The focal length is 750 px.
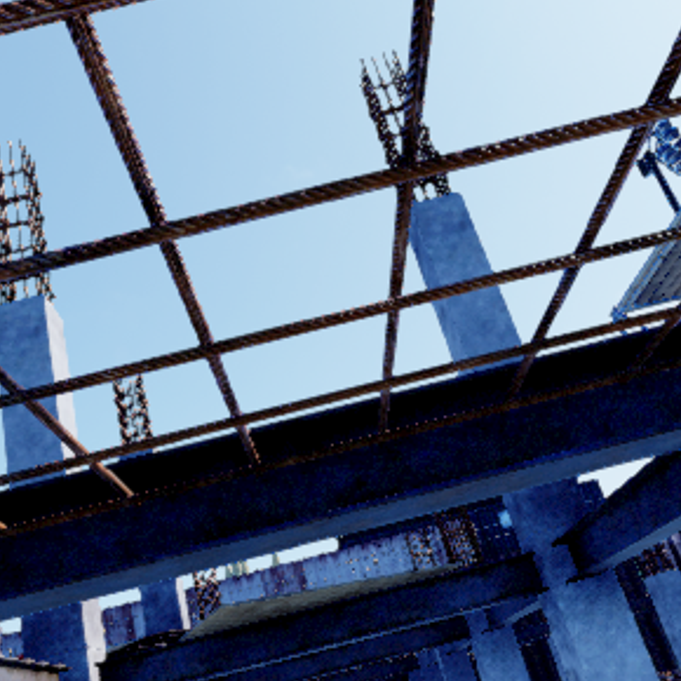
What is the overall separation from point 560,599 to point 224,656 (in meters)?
3.22

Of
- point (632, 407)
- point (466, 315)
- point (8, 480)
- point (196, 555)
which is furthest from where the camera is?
point (466, 315)

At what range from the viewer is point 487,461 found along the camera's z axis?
2711 millimetres

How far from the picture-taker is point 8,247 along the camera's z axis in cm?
894

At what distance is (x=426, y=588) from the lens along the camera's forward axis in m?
7.29

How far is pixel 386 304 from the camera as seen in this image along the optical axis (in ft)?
5.69

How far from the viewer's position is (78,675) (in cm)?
668

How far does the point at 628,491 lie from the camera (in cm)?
553

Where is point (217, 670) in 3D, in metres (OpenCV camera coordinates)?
(-1.20, 3.20, 6.95)

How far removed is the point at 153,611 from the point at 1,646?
23.4 m

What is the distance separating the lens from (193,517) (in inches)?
103

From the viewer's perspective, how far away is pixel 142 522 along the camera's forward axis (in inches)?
103

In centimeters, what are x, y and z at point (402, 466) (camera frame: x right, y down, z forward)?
(22, 46, 271)

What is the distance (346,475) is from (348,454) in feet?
0.26

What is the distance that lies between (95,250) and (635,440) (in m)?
1.99

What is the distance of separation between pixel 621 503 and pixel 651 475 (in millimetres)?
697

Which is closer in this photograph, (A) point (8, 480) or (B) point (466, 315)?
(A) point (8, 480)

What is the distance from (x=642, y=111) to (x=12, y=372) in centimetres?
797

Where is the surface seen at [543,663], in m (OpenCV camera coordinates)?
(7.93, 12.86, 29.39)

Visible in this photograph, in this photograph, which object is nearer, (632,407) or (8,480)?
(8,480)

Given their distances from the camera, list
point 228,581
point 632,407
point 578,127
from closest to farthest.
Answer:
1. point 578,127
2. point 632,407
3. point 228,581

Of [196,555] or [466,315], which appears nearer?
[196,555]

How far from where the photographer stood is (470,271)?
8587 millimetres
